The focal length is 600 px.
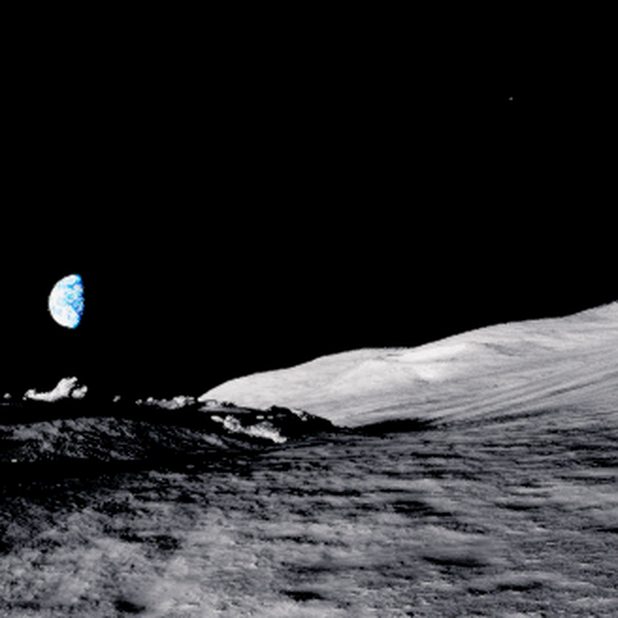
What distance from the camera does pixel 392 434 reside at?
3813 centimetres

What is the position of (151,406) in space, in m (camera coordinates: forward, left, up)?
(55.97, 15.27, -9.78)

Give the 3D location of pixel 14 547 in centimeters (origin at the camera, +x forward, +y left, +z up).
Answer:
(1105, 596, -486)

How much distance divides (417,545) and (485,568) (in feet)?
5.47

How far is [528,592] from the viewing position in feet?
19.0

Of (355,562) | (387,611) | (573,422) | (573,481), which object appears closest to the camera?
(387,611)

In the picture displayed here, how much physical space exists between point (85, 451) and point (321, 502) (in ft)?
47.8

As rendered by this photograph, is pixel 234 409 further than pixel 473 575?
Yes

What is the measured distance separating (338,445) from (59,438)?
12.7 m

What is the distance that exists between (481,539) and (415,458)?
31.2 feet

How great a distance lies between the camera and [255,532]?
10.4 m

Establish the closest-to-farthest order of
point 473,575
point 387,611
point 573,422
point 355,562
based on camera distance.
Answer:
point 387,611
point 473,575
point 355,562
point 573,422

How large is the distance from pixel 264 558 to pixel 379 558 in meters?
1.84

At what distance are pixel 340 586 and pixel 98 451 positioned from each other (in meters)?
19.2

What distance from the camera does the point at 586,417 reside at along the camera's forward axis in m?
22.6

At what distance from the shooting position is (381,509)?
1098 centimetres

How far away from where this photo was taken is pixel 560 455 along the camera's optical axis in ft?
47.7

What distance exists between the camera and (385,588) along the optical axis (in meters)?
6.46

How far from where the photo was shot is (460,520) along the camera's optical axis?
30.9 feet

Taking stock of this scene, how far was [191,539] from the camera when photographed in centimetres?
1041

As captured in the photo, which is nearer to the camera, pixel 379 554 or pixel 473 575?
pixel 473 575

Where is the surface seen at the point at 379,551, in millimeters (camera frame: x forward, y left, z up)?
(8322, -995, -3538)
